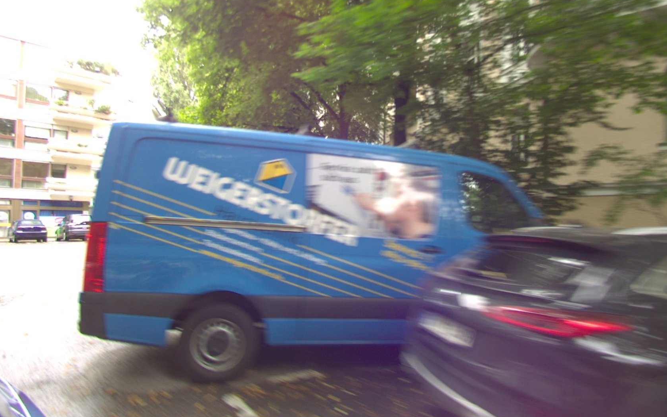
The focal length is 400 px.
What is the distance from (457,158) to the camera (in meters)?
4.16

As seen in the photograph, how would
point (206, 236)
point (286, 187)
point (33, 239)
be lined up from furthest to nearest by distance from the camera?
point (33, 239) → point (286, 187) → point (206, 236)

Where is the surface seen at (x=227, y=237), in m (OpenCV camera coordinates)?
(-0.93, 0.24, 3.48)

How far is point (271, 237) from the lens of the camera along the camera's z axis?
140 inches

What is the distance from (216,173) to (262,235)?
685 millimetres

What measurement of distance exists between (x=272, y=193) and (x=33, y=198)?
107 feet

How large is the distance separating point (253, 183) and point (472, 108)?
4663 millimetres

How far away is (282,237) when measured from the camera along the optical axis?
3587 millimetres

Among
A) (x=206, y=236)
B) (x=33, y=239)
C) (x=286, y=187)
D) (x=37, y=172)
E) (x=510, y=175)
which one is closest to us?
(x=206, y=236)

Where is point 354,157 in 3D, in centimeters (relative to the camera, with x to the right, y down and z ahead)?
(20, -48, 388)

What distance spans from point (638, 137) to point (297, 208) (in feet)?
33.8

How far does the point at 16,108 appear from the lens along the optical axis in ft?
93.0

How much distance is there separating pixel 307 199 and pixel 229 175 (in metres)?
0.75

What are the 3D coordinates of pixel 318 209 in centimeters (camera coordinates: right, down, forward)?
(-14, 1, 371)

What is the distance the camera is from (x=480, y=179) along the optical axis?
409 centimetres

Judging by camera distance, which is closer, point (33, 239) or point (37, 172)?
point (33, 239)

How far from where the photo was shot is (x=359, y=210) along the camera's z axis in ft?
12.5

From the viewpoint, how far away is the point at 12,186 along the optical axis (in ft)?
96.3

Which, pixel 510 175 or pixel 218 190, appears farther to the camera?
pixel 510 175

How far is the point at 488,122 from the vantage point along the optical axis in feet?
24.4

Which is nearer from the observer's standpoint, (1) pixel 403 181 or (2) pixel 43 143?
(1) pixel 403 181

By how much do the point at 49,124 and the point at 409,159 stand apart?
111 ft

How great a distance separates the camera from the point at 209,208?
3.49 metres
